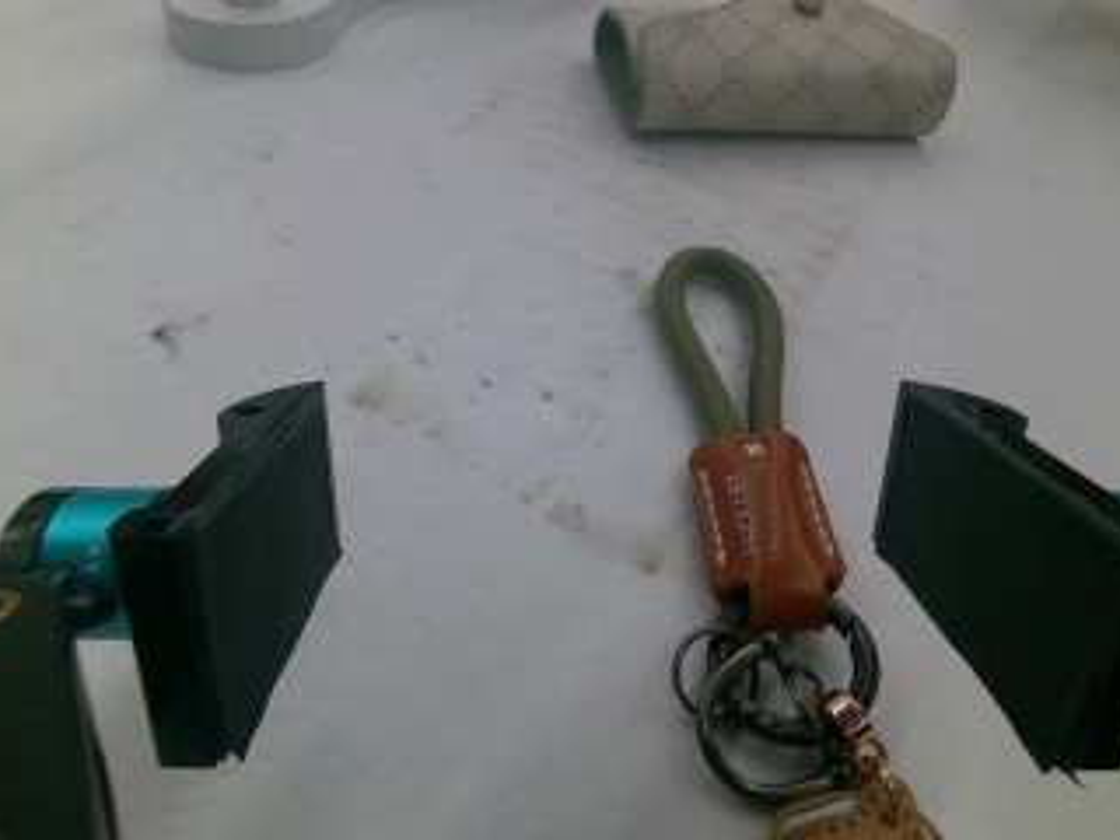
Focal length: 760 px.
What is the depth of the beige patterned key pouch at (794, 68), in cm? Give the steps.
Actual span ~ 11.6 cm
Opposite edges: (600, 68), (953, 68)
Span in pixels = 953 - 600 = 353 px
Depth = focal length * actual span / span in pixels = 760 * 11.6 / 353 = 25.0 cm
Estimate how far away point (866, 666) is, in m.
0.128
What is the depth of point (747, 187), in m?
0.241
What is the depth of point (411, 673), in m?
0.129
